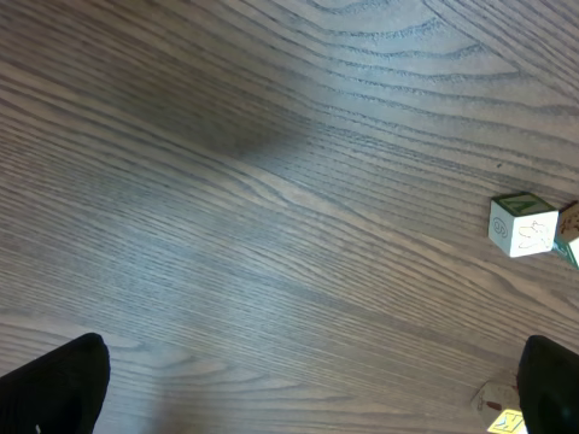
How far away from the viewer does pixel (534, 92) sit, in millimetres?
approximately 234mm
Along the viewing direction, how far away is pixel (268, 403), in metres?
approximately 0.339m
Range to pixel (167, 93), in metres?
approximately 0.220m
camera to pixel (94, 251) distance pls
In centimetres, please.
approximately 26.1cm
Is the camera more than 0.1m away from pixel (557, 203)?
yes
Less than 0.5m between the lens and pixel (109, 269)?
yes
